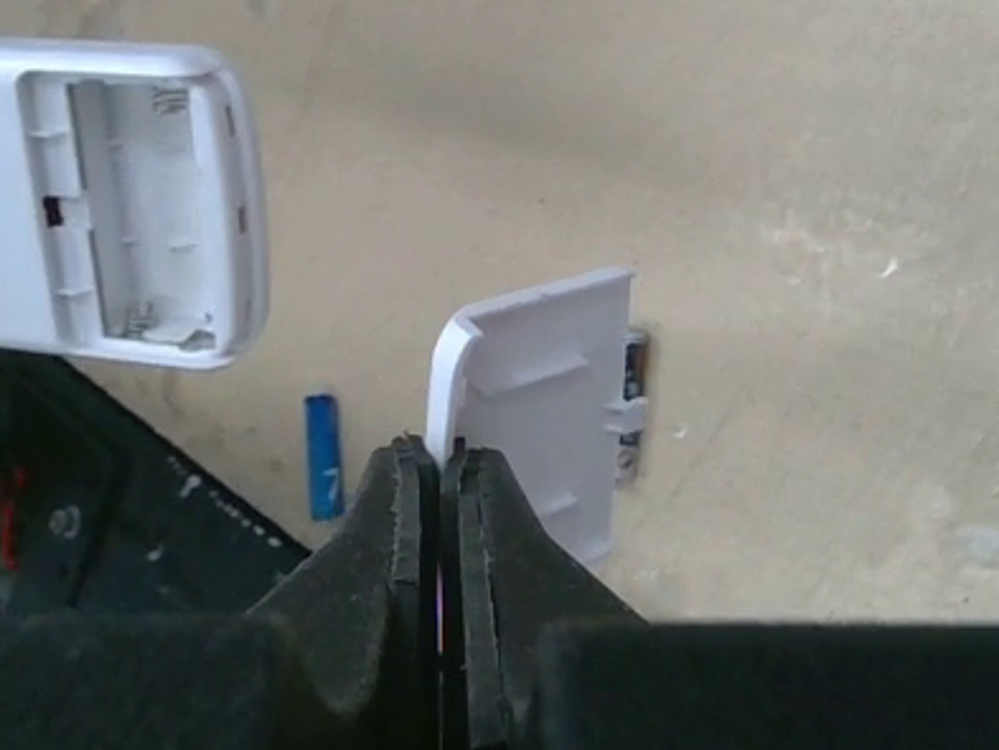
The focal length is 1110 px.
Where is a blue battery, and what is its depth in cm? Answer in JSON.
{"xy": [324, 420], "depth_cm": 38.2}
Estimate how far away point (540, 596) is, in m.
0.089
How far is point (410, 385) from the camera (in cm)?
36.8
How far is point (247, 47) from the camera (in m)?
0.450
